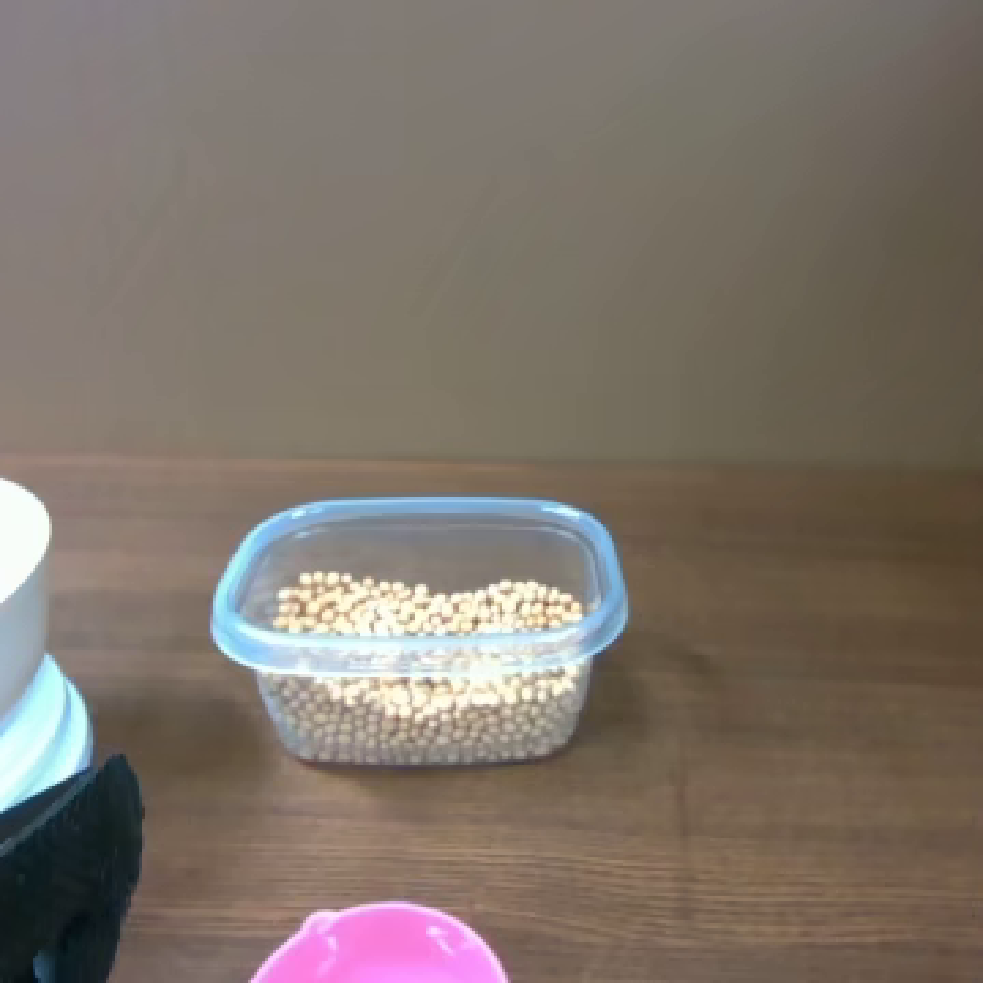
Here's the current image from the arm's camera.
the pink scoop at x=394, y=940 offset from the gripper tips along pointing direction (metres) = 0.106
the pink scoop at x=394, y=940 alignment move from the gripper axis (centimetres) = left: 5.1 / down: 15.3
